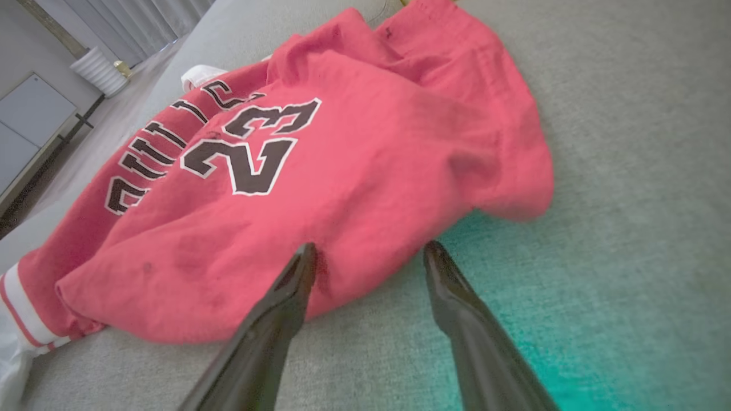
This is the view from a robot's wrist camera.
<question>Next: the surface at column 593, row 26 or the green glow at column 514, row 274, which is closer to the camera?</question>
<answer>the green glow at column 514, row 274</answer>
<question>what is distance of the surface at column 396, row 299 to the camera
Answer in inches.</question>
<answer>4 in</answer>
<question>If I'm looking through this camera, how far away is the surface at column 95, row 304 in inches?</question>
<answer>5 in</answer>
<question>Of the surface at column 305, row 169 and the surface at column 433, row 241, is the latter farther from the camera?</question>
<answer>no</answer>
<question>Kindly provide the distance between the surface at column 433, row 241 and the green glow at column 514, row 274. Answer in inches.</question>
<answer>1 in</answer>
